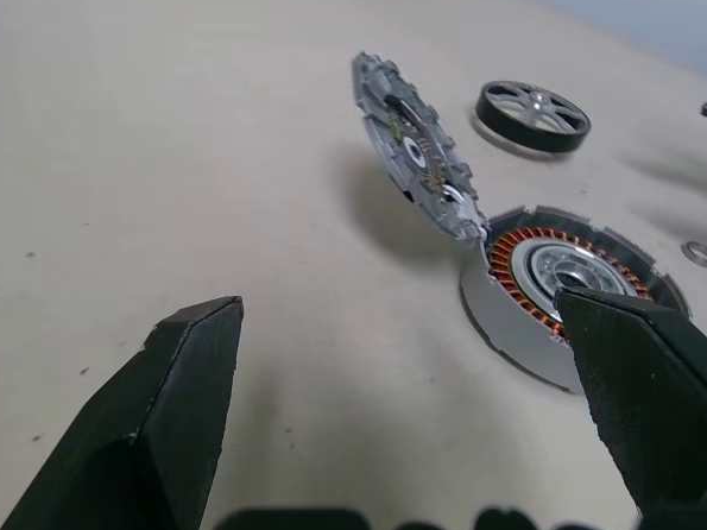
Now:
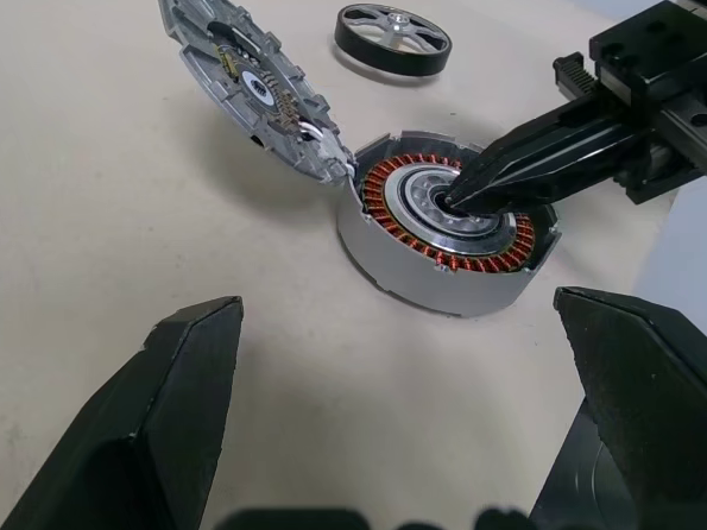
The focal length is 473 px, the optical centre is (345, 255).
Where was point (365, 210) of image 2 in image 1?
[490, 272]
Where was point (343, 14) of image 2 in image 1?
[487, 90]
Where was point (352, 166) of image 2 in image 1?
[485, 230]
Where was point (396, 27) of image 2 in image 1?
[536, 106]
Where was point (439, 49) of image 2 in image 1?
[577, 129]
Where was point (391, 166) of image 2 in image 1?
[521, 237]
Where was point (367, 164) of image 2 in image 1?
[499, 231]
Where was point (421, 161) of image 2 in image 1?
[551, 236]
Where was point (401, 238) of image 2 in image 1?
[521, 303]
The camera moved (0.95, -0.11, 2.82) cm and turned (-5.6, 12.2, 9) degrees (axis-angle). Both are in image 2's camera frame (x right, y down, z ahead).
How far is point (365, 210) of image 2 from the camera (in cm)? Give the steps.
Match in image 1: (490, 272)
Lens distortion: small
Corrected for the turn = (490, 272) rotated by (5.6, -12.2, -9) degrees = (383, 212)
Shift in x = 383 − 365 = 18 px
Pixels from centre = 383 − 345 = 38 px
Depth = (focal length × move right − pixels from centre × move ahead) ÷ shift = (473 × 0.95 − 38 × 2.82) ÷ 18 = (449.35 − 107.16) ÷ 18 = 342.19 ÷ 18 = 19.0 cm
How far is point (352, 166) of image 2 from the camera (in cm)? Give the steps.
Match in image 1: (485, 230)
Lens distortion: small
Corrected for the turn = (485, 230) rotated by (5.6, -12.2, -9) degrees = (373, 172)
Shift in x = 373 − 352 = 21 px
Pixels from centre = 373 − 345 = 28 px
Depth = (focal length × move right − pixels from centre × move ahead) ÷ shift = (473 × 0.95 − 28 × 2.82) ÷ 21 = (449.35 − 78.96) ÷ 21 = 370.39 ÷ 21 = 17.6 cm
